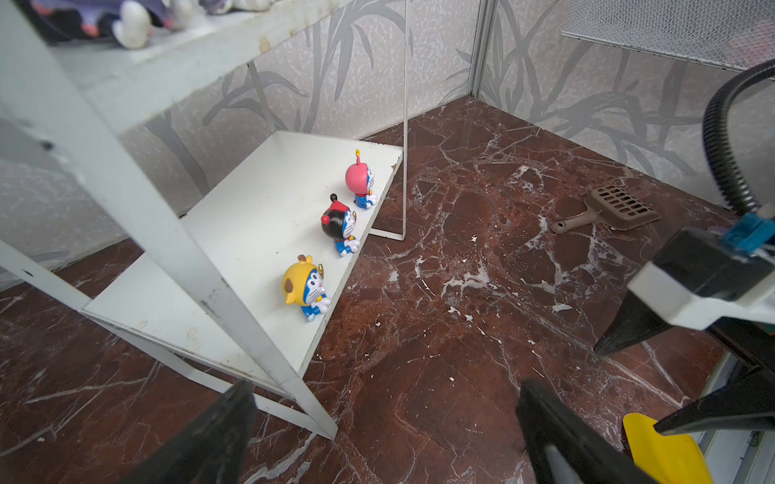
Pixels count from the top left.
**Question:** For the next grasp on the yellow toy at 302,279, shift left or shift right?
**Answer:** left

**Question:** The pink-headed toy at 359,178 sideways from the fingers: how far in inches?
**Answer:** left by 0.9

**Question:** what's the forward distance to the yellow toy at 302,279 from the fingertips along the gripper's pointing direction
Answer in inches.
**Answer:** 3.7

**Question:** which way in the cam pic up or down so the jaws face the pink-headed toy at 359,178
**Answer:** up

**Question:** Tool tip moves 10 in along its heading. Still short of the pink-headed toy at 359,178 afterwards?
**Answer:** nope

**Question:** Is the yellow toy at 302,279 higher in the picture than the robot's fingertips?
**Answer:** yep

